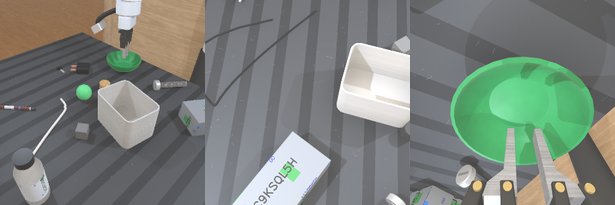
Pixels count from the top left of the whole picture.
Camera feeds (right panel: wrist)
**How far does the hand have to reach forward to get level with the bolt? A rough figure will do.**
1 in

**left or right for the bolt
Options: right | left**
left

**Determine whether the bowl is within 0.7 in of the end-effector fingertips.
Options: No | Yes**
No

